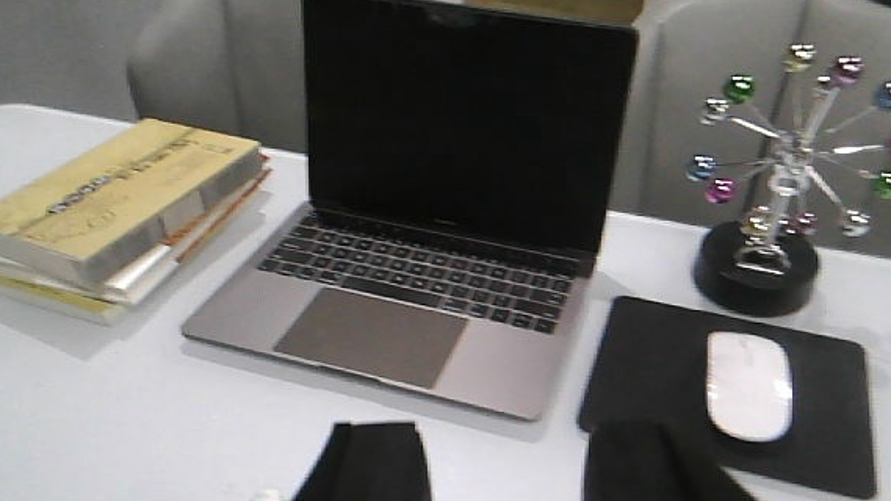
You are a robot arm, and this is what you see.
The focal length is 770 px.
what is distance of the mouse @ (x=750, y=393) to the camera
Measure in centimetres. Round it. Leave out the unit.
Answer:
56
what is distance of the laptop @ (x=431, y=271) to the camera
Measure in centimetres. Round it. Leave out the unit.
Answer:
69
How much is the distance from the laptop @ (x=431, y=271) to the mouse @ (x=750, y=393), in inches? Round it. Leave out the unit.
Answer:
11
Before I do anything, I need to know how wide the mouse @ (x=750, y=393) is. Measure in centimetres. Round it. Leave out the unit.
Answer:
6
